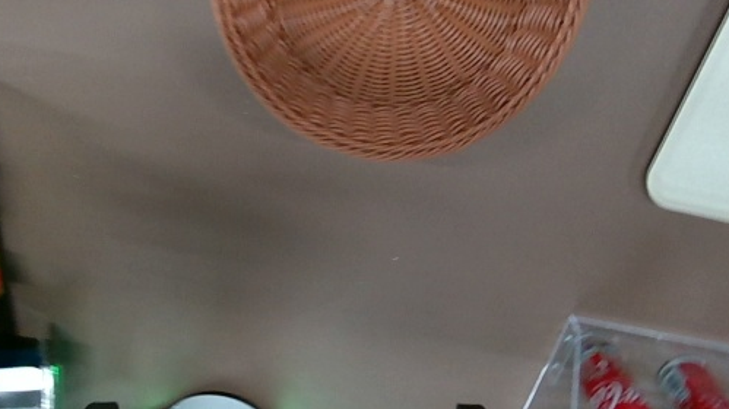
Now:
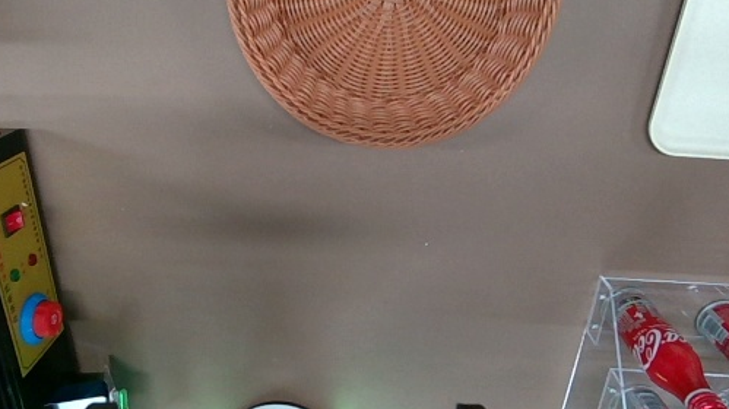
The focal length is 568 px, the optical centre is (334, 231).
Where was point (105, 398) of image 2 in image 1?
[40, 369]
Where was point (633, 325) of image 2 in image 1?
[595, 374]
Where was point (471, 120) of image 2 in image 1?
[459, 143]
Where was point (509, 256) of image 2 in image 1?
[479, 283]
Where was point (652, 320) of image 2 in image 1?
[615, 372]
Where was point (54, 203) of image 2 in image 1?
[3, 159]
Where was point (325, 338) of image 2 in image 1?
[277, 337]
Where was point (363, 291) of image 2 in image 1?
[322, 296]
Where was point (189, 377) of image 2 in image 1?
[131, 356]
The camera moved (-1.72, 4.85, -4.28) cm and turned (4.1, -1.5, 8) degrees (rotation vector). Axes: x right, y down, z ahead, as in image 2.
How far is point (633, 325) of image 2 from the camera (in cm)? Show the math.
Same point in image 1: (595, 374)
Lens distortion: small
Corrected for the turn = (595, 374) rotated by (-4.1, 1.5, -8) degrees = (639, 380)
Parallax in y = 380 − 325 = 55 px
Pixels from centre = 380 − 231 = 149 px
Depth = (focal length × move down − pixels from centre × move ahead) / parallax = (568 × 4.85 − 149 × (-4.28)) / 55 = (2754.8 − (-637.72)) / 55 = 3392.52 / 55 = 61.7 cm
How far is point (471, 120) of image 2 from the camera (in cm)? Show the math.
Same point in image 1: (459, 143)
Lens distortion: small
Corrected for the turn = (459, 143) rotated by (-4.1, 1.5, -8) degrees = (463, 166)
Parallax in y = 166 − 120 = 46 px
Pixels from centre = 166 − 231 = -65 px
Depth = (focal length × move down − pixels from centre × move ahead) / parallax = (568 × 4.85 − (-65) × (-4.28)) / 46 = (2754.8 − 278.2) / 46 = 2476.6 / 46 = 53.8 cm
